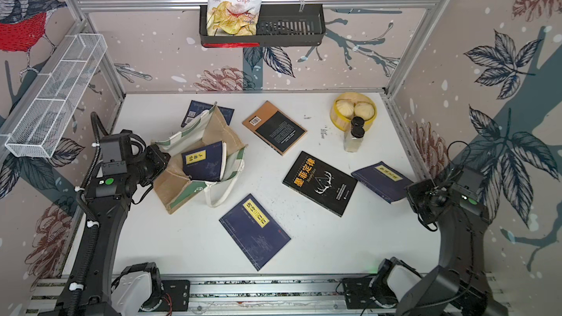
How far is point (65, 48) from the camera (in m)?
0.864
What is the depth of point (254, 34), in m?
0.921
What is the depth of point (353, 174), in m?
0.968
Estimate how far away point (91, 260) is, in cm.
43.4
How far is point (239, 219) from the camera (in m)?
0.871
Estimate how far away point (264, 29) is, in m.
1.074
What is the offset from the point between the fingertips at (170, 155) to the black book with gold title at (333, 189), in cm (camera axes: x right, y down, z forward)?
50.1, 12.8, 11.8
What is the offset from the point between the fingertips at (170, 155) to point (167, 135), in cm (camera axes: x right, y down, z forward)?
-0.4, -5.8, -2.3
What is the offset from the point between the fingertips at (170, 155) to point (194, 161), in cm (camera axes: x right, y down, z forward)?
4.0, 4.4, 15.7
